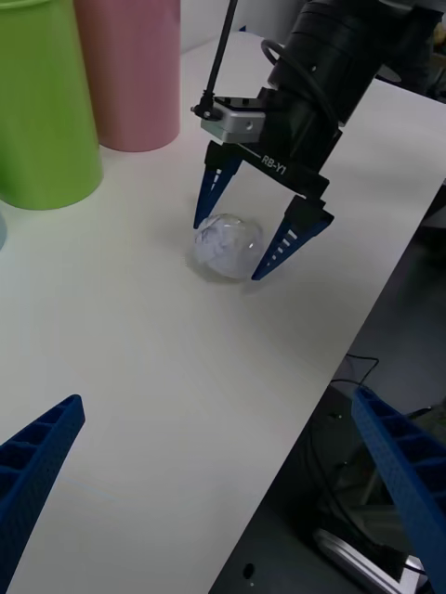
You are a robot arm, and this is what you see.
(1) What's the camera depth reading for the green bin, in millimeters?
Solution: approximately 376 millimeters
